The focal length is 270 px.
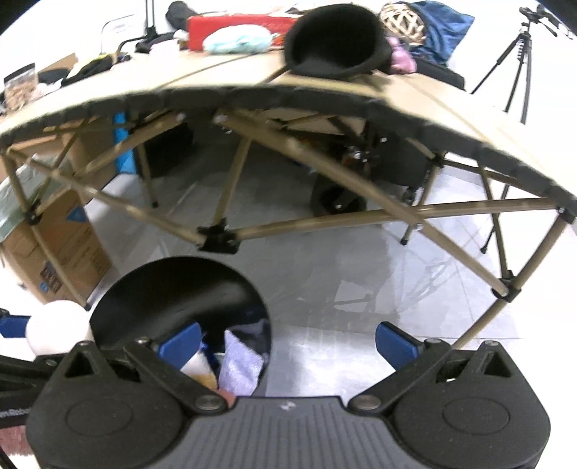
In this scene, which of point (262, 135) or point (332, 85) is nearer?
point (332, 85)

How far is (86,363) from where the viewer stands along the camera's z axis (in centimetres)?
6.9

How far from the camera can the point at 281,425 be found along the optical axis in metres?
0.05

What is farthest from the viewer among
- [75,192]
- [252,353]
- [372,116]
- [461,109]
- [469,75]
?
[469,75]

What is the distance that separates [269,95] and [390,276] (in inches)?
26.62

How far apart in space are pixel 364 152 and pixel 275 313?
48.0cm

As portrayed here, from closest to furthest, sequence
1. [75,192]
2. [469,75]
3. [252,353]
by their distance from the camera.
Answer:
[252,353], [75,192], [469,75]

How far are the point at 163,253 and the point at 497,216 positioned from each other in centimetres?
78.0

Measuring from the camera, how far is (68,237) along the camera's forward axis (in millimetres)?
461

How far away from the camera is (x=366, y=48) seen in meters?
0.12

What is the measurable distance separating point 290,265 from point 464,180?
118.1 cm

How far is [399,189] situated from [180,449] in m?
1.14

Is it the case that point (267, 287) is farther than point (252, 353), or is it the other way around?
point (267, 287)

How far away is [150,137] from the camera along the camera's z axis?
214 mm

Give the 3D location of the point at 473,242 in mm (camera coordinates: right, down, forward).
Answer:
(704, -71, 851)

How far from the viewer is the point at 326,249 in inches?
29.60

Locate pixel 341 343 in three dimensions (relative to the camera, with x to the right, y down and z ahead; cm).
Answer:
(11.5, 18.2, 56.3)

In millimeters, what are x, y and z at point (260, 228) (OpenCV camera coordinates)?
(-32, -35, 289)

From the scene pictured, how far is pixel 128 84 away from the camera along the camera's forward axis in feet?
0.44

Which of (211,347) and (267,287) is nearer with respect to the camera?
(211,347)

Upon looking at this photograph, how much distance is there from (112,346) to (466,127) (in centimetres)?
41.6

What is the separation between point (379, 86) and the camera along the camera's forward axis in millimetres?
148

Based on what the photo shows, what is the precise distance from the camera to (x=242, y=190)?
36.20 inches
